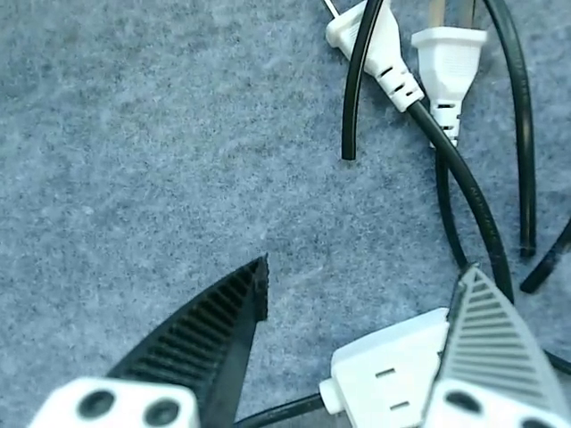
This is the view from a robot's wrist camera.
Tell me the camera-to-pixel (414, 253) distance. around 15.1 cm
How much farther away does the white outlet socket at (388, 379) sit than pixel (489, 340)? around 4.6 cm
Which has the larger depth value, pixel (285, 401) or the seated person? not in this picture
